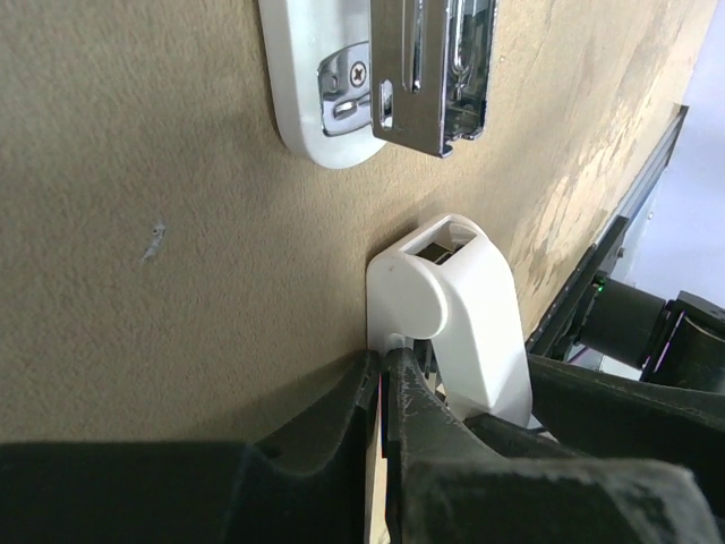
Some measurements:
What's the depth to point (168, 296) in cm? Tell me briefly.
Around 8.7 cm.
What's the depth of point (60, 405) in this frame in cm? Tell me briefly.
Maybe 7.9 cm.
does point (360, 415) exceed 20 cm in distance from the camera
no
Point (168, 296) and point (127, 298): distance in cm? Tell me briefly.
approx 0.7 cm
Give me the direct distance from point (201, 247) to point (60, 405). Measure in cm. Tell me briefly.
Around 3.2 cm, point to point.
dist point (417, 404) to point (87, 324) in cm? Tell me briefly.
About 5.8 cm apart.
